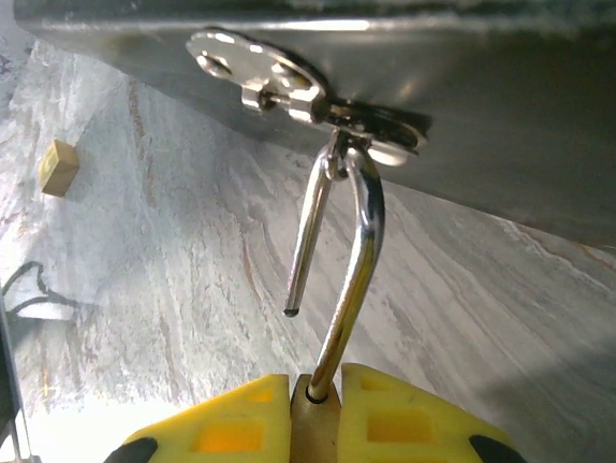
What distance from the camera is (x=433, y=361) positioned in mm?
106

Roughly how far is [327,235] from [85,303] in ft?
0.579

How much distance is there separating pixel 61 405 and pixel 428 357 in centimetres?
21.9

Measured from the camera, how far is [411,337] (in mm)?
111

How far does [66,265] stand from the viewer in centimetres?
27.4

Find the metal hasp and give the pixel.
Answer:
[254, 69]

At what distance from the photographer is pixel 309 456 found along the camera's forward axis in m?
0.073

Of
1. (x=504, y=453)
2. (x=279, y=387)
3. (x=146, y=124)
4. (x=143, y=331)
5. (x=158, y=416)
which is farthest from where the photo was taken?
(x=146, y=124)

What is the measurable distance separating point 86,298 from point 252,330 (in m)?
0.144

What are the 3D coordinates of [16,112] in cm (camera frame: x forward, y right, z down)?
(47.2, -33.3, -13.6)

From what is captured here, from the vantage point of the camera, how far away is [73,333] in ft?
0.798

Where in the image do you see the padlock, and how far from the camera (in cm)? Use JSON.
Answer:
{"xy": [312, 434], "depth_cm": 7.7}

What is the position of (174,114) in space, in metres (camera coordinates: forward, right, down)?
(0.224, -0.072, -0.063)

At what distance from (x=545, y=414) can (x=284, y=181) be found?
0.350 feet

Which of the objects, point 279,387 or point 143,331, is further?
point 143,331

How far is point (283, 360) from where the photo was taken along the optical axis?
0.137m

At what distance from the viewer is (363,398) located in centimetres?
7.5

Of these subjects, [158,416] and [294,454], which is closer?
[294,454]

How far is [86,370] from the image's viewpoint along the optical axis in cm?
22.3
